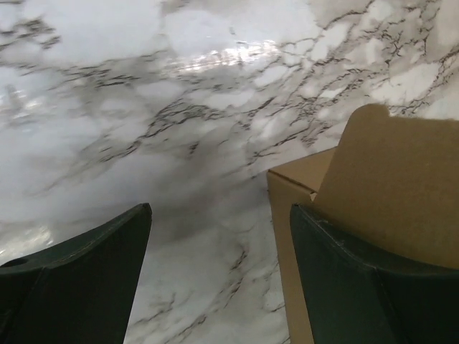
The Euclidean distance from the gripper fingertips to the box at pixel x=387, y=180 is 8.1 centimeters.
